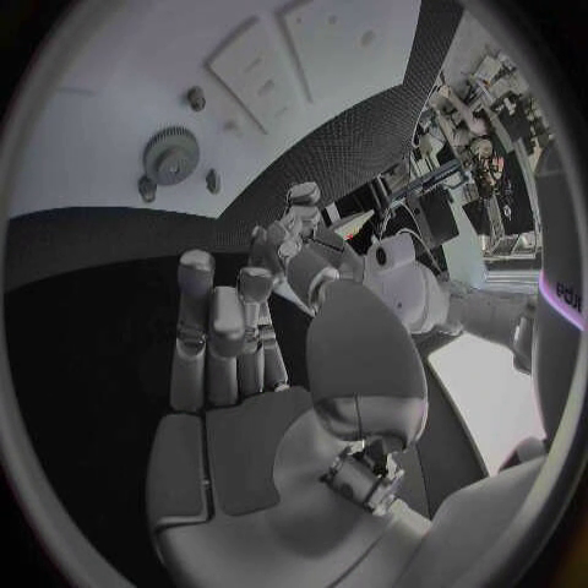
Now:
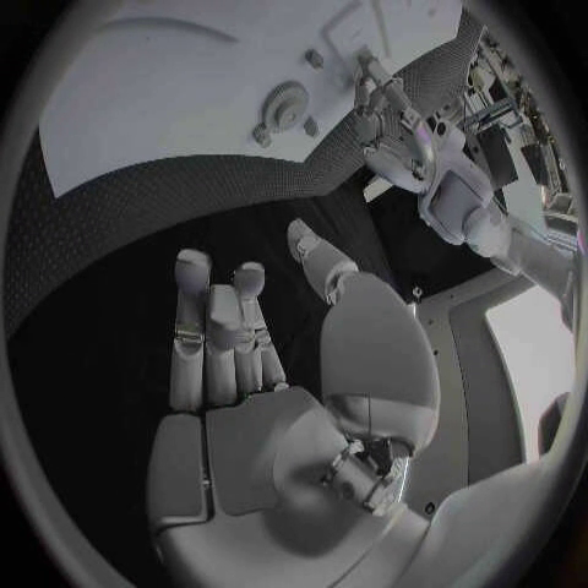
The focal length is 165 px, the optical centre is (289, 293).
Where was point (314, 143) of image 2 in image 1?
[227, 198]
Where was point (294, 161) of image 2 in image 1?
[207, 216]
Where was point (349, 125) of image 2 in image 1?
[271, 181]
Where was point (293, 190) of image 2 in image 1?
[214, 245]
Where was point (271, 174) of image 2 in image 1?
[178, 228]
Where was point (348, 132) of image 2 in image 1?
[271, 189]
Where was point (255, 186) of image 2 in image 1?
[161, 239]
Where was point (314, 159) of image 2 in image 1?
[232, 215]
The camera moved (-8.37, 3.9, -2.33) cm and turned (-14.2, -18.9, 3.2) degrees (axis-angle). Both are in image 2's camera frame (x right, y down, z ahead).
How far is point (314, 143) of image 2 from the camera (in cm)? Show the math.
Match in image 1: (227, 198)
Lens distortion: too large to triangulate
Estimated depth ≈ 27.1 cm
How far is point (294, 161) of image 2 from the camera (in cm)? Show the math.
Match in image 1: (207, 216)
Lens distortion: too large to triangulate
Estimated depth ≈ 29.6 cm
